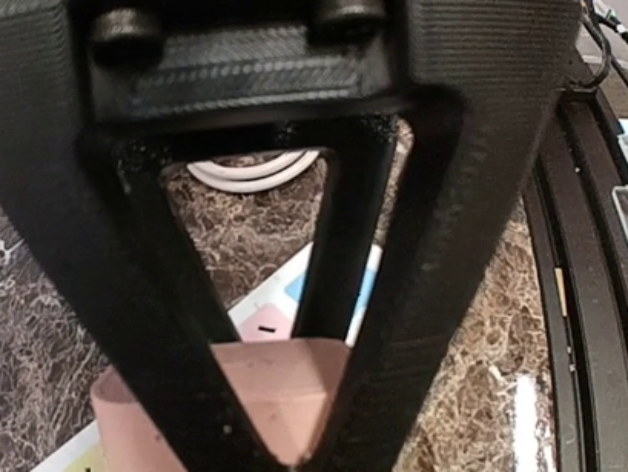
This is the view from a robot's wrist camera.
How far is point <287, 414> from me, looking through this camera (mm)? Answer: 69 mm
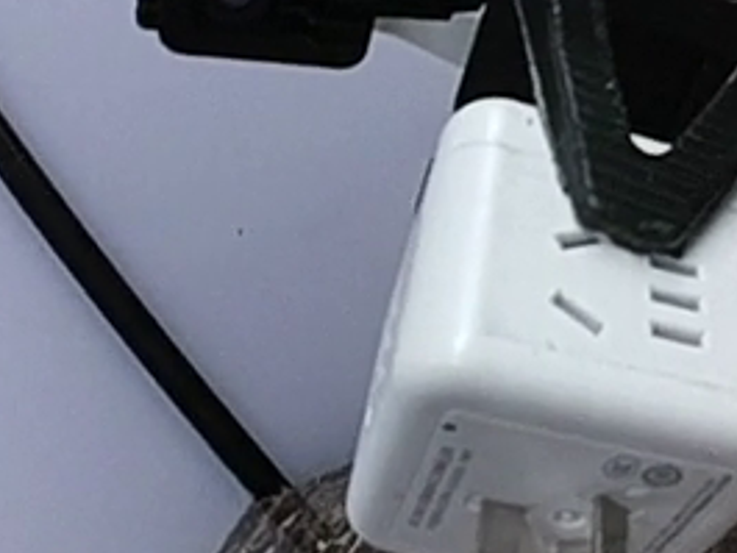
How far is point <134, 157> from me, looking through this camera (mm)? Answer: 910 mm
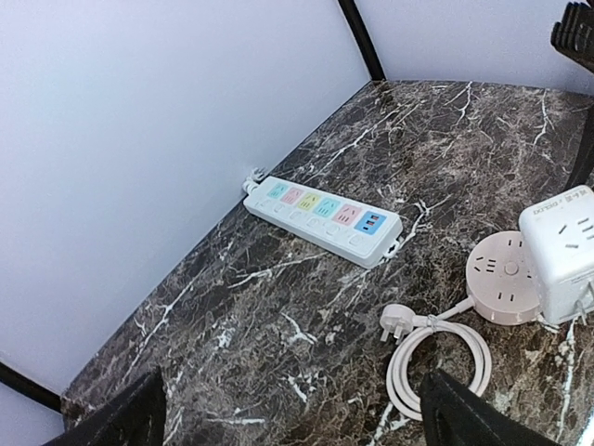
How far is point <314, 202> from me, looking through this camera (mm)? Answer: 493 mm
